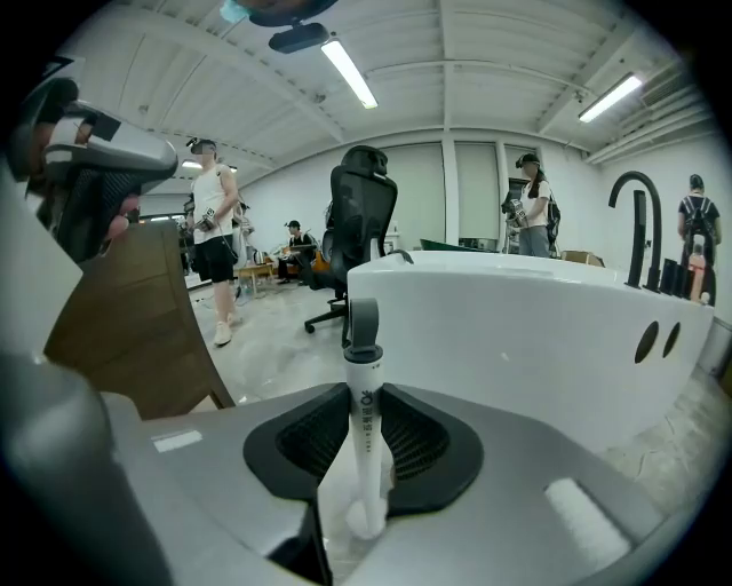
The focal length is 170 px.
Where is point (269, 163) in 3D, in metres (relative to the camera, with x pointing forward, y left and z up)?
(2.946, 2.135, 2.913)

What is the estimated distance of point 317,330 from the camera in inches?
48.94

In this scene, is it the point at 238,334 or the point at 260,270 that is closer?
the point at 238,334

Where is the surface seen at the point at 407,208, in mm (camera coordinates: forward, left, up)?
(2876, -740, 1563)

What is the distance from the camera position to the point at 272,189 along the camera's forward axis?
3485 millimetres

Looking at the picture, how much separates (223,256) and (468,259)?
1.603 m

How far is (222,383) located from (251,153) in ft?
13.758

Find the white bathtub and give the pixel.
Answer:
[516,333]

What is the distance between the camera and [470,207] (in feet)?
8.246

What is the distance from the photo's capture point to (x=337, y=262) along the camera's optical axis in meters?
0.878

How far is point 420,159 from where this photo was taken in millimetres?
2525

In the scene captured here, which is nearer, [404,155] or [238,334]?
[238,334]

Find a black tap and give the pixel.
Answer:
(641, 218)

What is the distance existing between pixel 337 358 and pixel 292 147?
4.009m

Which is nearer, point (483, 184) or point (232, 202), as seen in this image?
point (232, 202)

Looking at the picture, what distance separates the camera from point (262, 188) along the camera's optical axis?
3557 millimetres

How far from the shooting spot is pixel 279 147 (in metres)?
2.582

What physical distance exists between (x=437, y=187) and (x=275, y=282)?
340.3 centimetres

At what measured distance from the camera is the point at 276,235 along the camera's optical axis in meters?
3.809
